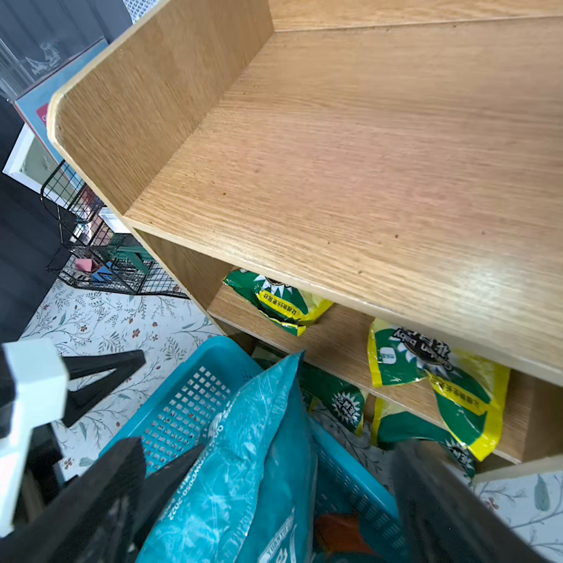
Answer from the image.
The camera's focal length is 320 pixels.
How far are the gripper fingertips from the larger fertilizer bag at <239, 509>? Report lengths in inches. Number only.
3.4

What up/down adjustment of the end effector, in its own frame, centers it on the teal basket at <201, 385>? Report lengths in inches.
down by 8.8

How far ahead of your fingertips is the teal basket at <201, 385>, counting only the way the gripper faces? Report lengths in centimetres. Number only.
25.4

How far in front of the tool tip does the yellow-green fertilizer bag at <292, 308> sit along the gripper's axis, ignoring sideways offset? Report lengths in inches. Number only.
7.5

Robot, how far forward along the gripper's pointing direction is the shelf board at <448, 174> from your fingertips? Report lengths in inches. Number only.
4.8

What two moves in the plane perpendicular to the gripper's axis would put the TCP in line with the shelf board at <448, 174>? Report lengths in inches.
right by 3.9 / up by 2.2

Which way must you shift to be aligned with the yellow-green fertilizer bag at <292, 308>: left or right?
right

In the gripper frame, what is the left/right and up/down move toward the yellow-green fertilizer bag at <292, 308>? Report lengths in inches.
right by 0.6 / down by 2.7

